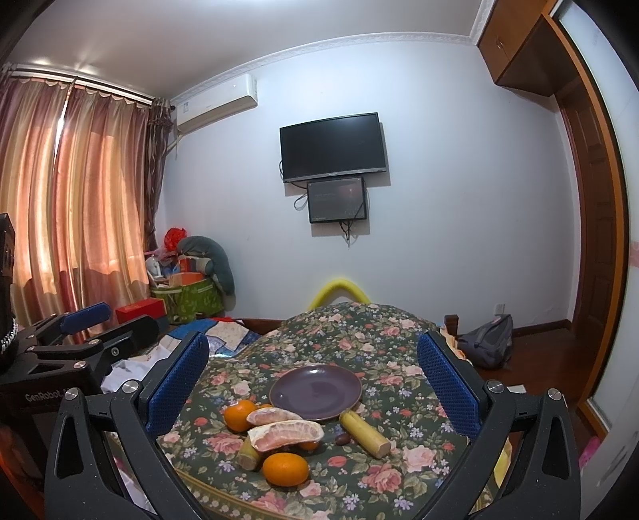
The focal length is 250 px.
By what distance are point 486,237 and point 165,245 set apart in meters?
2.68

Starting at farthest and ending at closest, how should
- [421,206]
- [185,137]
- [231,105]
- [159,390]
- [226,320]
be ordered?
[185,137], [231,105], [421,206], [226,320], [159,390]

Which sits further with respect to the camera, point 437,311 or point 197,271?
point 197,271

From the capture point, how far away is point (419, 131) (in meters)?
1.44

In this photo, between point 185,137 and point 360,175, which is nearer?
point 360,175

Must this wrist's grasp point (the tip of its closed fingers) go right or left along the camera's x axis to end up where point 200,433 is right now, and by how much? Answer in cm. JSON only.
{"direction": "left", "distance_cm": 20.2}

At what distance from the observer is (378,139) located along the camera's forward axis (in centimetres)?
146.9

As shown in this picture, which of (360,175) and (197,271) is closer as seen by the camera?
(360,175)

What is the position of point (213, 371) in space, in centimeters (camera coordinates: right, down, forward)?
(-26.2, 28.3, 58.1)

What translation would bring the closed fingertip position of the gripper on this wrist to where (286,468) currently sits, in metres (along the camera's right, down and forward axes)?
(-0.035, 0.229, 0.113)

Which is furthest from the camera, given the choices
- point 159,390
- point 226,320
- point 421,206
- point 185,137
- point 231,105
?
point 185,137

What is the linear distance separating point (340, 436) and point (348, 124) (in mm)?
1724

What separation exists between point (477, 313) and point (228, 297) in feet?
6.68

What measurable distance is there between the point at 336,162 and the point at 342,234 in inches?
19.80

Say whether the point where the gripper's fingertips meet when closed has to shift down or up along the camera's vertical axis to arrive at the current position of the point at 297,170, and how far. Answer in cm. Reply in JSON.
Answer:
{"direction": "up", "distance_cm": 69.8}

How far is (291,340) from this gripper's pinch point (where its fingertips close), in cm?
73.9

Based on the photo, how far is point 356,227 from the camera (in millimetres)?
1680

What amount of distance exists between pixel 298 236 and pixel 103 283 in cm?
159.3

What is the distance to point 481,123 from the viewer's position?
128.0 centimetres

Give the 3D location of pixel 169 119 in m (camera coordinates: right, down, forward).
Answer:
(-1.454, -1.488, 1.884)

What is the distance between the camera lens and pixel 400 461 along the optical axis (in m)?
0.28

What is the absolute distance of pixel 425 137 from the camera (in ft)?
4.71

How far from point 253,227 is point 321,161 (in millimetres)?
733

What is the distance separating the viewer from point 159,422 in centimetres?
6.2

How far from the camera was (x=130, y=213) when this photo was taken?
63.99 inches

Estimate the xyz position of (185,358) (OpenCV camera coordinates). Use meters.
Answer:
(-0.054, 0.039, 0.090)

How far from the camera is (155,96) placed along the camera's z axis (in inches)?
66.98
